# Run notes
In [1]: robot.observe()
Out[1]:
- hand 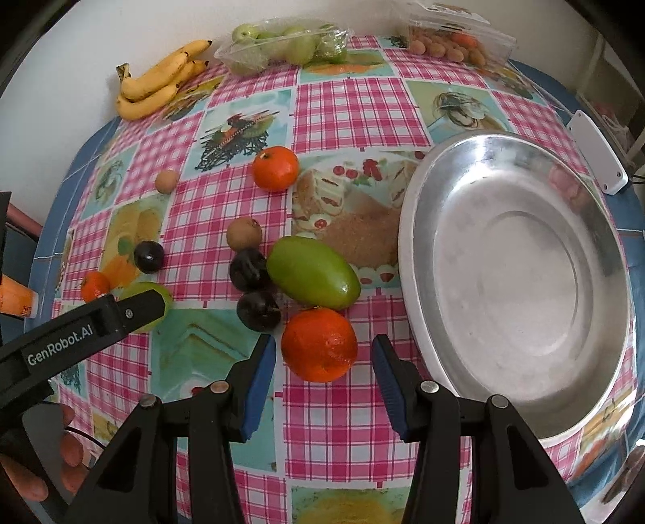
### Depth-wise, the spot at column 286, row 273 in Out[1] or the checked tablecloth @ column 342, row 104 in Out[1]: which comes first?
the spot at column 286, row 273 in Out[1]

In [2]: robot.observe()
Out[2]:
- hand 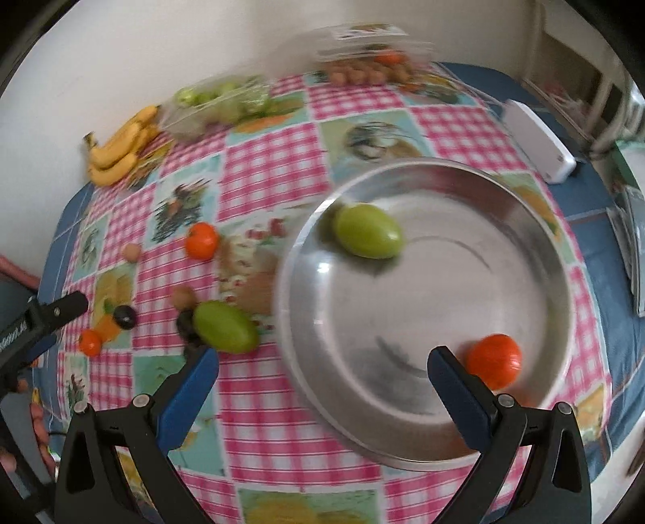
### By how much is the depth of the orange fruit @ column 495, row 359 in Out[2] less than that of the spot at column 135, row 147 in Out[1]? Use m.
0.143 m

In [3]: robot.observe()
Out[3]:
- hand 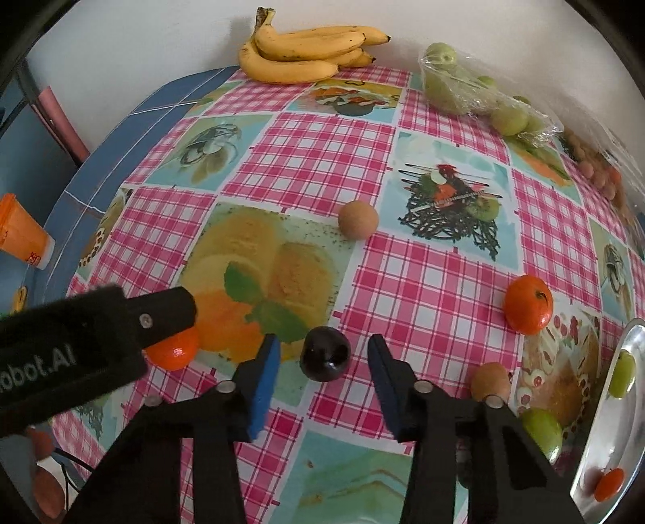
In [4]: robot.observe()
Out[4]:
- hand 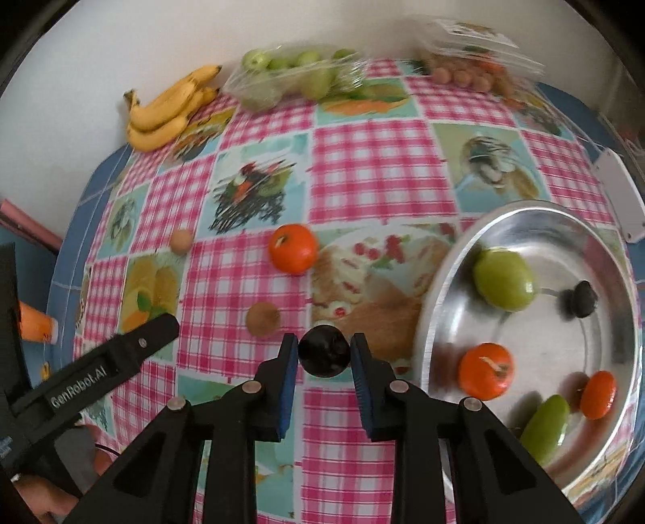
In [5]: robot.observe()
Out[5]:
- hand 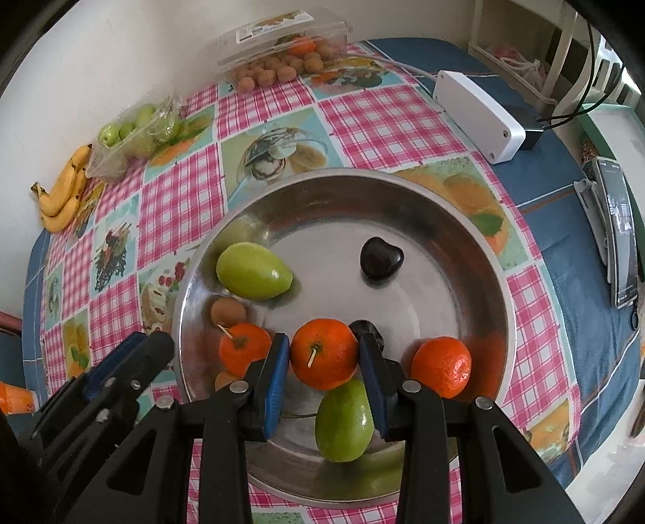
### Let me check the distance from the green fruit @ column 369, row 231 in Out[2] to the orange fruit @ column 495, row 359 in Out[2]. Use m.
0.125 m

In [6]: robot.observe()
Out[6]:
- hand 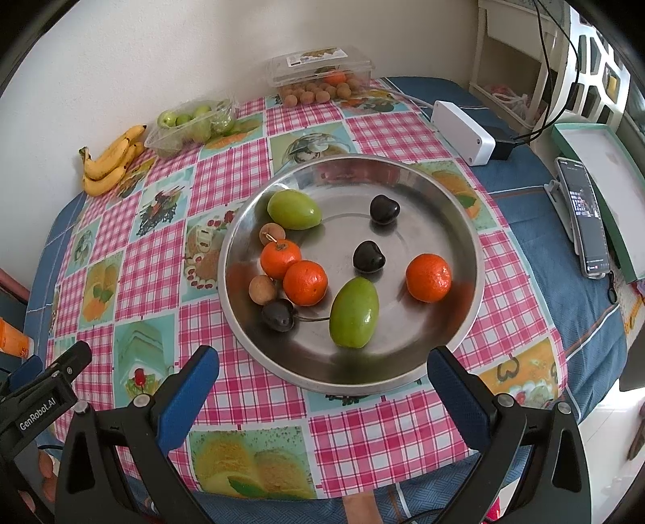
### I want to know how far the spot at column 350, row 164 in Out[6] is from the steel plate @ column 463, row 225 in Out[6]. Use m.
0.139 m

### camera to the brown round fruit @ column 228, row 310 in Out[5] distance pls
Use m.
0.167 m

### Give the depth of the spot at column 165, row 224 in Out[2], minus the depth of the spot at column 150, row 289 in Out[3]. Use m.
0.103 m

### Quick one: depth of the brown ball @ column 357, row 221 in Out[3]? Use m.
0.145 m

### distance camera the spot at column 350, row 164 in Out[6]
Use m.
0.255 m

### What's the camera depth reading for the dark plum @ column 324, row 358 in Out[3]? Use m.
0.113 m

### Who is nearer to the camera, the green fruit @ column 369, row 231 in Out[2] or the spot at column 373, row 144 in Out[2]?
the green fruit @ column 369, row 231 in Out[2]

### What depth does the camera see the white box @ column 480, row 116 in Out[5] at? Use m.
0.169 m

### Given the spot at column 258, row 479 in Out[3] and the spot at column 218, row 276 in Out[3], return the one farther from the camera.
the spot at column 218, row 276 in Out[3]

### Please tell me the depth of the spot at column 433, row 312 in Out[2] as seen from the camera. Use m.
0.176 m

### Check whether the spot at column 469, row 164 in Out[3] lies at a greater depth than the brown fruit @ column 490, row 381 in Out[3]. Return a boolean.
true

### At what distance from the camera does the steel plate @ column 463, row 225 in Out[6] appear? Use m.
0.200 m

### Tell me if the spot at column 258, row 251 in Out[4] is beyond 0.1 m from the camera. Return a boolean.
true

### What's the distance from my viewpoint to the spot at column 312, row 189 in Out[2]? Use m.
0.235 m

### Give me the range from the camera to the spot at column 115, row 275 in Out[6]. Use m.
0.279 m

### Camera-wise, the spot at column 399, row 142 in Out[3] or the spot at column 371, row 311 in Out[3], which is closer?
the spot at column 371, row 311 in Out[3]

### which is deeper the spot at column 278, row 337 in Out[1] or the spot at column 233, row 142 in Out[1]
the spot at column 233, row 142 in Out[1]

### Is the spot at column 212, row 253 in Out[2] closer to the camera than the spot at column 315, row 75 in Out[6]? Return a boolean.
true

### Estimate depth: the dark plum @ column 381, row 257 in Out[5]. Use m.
0.159 m

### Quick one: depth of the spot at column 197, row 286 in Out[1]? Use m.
0.177 m

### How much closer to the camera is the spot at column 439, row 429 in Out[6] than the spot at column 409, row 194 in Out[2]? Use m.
0.047 m

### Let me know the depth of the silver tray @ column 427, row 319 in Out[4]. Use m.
0.129 m

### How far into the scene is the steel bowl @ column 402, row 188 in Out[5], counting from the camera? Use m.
0.161 m

